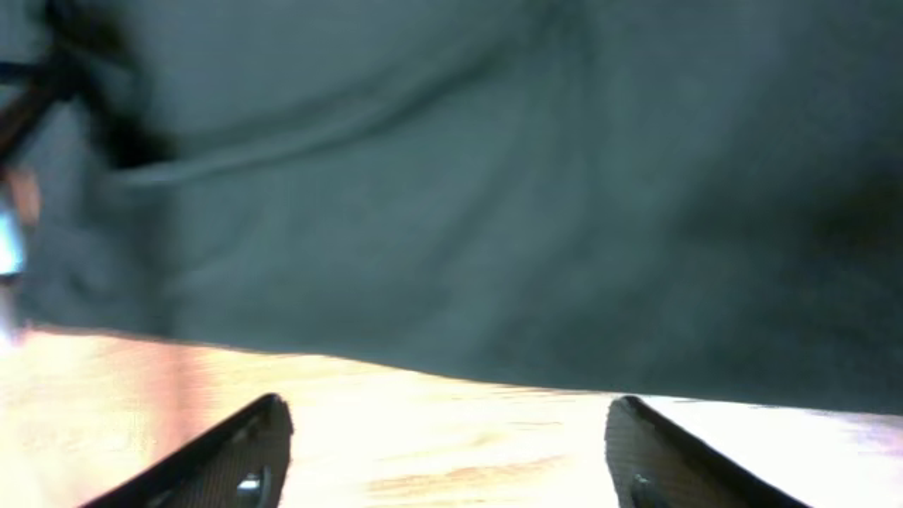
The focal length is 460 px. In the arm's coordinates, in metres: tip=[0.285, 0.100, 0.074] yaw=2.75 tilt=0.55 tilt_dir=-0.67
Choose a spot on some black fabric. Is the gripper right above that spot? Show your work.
Black fabric: at (550, 192)
Going straight down, the gripper lands at: (567, 292)
Error right in the image ≈ -0.009 m
Error up in the image ≈ 0.035 m
Image right, in the arm's axes = (cos(yaw), sin(yaw)) = (cos(2.75), sin(2.75)) = (-0.924, 0.382)
Image up, in the arm's axes = (-sin(yaw), cos(yaw)) = (-0.382, -0.924)
Move = error right * image right + error up * image up = -0.009 * (-0.924, 0.382) + 0.035 * (-0.382, -0.924) = (-0.005, -0.036) m
New position = tip + move = (0.285, 0.100) + (-0.005, -0.036) = (0.280, 0.064) m
Distance to move = sqrt((-0.005)^2 + (-0.036)^2) = 0.036 m
Lined up (within 0.02 m)? 0.036 >= 0.02, so no
